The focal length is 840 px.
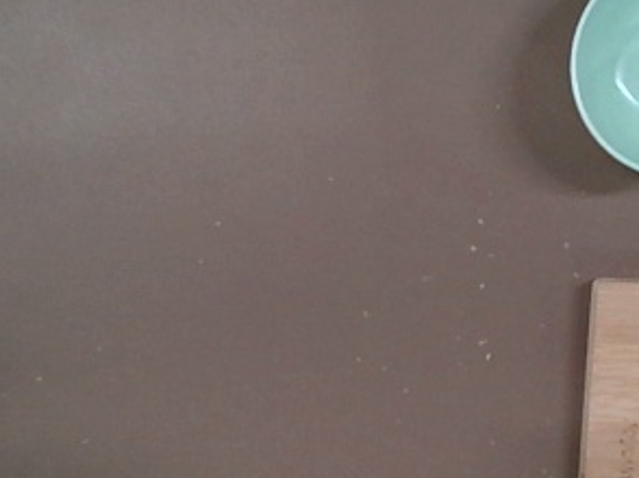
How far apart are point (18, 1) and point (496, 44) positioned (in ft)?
0.939

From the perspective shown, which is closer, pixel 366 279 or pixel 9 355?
pixel 366 279

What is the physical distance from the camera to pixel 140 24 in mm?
525

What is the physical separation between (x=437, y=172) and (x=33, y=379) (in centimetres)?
29.3

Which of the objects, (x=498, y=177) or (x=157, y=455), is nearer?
(x=498, y=177)

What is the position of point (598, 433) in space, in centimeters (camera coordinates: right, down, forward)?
(17.3, 12.0, 49.8)

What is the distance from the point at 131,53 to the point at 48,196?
10.3 cm

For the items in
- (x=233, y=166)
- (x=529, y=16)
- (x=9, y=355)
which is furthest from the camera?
(x=9, y=355)

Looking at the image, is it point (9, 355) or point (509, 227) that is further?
point (9, 355)

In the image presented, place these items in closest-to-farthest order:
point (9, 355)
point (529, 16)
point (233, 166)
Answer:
point (529, 16) < point (233, 166) < point (9, 355)

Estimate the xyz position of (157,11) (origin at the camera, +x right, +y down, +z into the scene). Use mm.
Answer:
(-94, -133, 523)

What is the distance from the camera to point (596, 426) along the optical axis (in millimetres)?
497

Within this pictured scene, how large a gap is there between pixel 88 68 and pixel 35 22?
0.132ft

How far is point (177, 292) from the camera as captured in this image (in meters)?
0.540

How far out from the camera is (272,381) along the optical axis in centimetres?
53.8

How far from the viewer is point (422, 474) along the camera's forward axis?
1.740 feet

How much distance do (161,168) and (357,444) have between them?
0.212 m

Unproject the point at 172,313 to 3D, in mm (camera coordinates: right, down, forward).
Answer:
(-92, 49, 542)

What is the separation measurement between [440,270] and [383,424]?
106mm

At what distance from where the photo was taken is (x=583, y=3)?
48.8 cm

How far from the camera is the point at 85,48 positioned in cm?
53.2

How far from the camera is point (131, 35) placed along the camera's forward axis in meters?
0.527

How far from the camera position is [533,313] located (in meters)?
0.510
